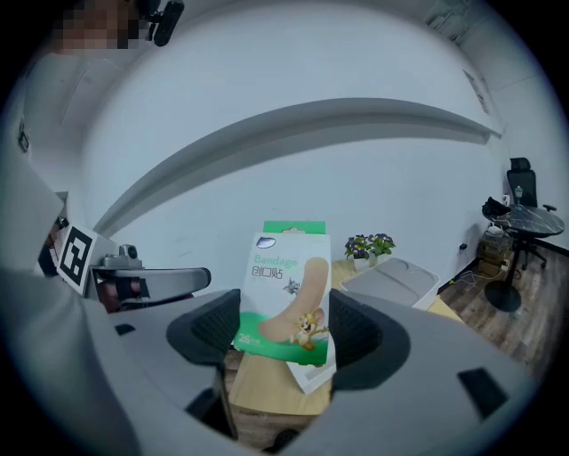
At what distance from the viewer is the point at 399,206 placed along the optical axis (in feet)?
2.070

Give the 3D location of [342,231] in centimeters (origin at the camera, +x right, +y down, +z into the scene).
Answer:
(30.2, 2.4, 67.0)

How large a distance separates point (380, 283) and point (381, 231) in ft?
1.482

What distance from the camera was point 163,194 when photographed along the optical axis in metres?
0.678

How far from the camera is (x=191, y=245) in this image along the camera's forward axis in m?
0.734

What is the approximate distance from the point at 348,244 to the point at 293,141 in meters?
0.555

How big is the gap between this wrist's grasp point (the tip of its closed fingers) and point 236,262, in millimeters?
699

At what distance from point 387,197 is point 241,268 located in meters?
0.915

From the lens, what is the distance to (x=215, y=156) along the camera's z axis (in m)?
0.625

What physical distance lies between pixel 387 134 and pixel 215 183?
0.994 meters

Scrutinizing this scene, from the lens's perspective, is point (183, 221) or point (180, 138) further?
point (183, 221)

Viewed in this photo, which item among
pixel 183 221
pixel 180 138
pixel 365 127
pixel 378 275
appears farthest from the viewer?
pixel 183 221

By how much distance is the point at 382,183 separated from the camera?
615 mm

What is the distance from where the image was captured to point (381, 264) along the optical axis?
1.307 ft

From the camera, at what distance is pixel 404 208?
0.632 meters

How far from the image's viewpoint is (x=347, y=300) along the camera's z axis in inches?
2.75

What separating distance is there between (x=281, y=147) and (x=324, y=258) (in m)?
0.660

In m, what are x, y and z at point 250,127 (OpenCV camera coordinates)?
(-0.157, -0.447, 0.519)

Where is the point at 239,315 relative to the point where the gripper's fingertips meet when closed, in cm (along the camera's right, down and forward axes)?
(-2.6, 1.2, -2.1)

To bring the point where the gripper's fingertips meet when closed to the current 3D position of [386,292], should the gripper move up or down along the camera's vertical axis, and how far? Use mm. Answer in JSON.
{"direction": "down", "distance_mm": 122}

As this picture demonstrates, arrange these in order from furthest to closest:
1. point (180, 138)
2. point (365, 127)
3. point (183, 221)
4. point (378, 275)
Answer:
point (183, 221), point (365, 127), point (180, 138), point (378, 275)

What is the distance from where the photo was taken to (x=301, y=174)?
631mm

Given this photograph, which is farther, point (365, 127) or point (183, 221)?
point (183, 221)

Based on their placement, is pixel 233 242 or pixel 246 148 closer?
pixel 246 148

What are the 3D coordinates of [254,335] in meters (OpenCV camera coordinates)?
(-0.021, 0.077, 0.079)

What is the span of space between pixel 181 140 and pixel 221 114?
22.2cm

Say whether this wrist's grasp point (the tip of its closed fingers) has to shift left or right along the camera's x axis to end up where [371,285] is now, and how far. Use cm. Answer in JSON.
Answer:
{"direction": "right", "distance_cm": 25.6}
